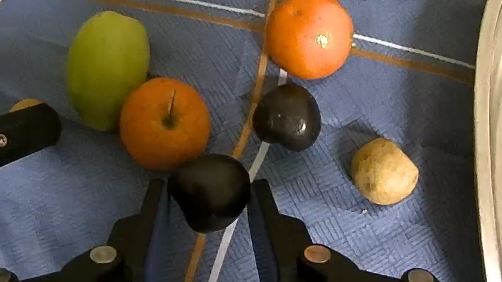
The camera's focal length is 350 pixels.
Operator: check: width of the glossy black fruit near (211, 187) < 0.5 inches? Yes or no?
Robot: No.
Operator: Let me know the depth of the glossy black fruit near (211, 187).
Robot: The glossy black fruit near (211, 187) is at a depth of 4.4 inches.
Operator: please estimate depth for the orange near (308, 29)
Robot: The orange near (308, 29) is at a depth of 4.8 inches.
